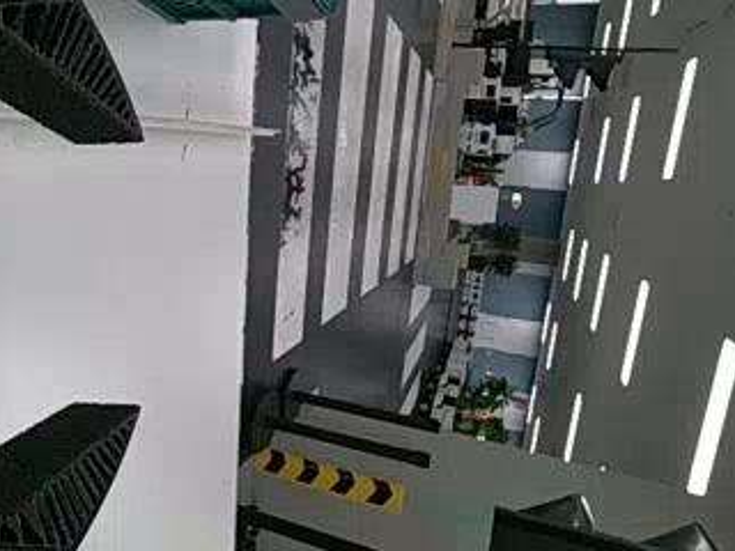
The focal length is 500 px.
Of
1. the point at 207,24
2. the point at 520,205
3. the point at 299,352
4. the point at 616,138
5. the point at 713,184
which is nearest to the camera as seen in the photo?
the point at 207,24

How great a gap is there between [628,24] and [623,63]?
624mm

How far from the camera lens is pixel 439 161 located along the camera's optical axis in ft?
22.927

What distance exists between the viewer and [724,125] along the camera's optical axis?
4.507 m

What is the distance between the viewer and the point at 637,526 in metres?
2.433

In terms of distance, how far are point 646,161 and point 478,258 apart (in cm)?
710.3

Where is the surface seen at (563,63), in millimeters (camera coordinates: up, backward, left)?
(2437, -5892, -2229)

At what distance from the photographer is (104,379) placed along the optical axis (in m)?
0.428

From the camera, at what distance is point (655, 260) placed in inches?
228.61

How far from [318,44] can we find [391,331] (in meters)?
3.830

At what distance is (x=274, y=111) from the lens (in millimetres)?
2266

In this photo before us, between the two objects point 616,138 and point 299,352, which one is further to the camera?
point 616,138

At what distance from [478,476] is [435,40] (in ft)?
16.087

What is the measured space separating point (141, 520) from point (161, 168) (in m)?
0.370

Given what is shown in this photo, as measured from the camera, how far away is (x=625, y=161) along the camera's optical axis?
7892 mm

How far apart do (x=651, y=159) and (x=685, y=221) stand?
6.087 feet

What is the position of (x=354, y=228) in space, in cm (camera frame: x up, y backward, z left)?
(35.9, -380.9, 10.4)

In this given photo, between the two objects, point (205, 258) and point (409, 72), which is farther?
point (409, 72)

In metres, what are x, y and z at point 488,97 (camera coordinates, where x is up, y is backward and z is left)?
(3.047, -8.700, -2.035)

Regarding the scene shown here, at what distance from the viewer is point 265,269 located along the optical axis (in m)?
2.421

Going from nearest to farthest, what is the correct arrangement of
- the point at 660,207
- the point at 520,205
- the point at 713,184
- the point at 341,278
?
the point at 341,278
the point at 713,184
the point at 660,207
the point at 520,205

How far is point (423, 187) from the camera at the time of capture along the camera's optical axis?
6494 mm

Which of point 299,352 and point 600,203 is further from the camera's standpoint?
point 600,203
